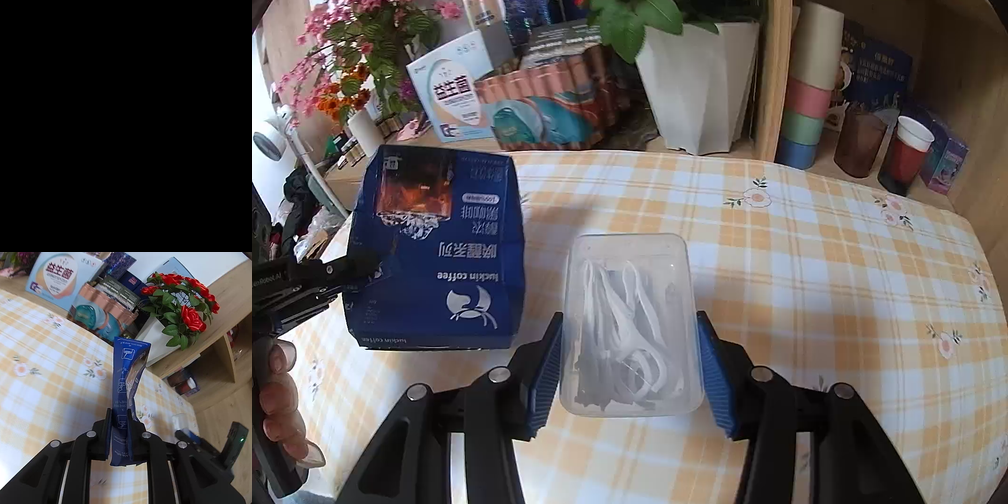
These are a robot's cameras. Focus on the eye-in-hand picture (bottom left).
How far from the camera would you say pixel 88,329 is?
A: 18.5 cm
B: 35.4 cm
B
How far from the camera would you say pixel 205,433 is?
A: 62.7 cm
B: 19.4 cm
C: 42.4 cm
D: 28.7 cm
A
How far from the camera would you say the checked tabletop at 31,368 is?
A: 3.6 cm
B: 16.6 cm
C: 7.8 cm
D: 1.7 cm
B
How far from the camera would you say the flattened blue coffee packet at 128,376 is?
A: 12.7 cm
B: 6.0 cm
A
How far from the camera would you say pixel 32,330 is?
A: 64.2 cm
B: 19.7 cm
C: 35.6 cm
B
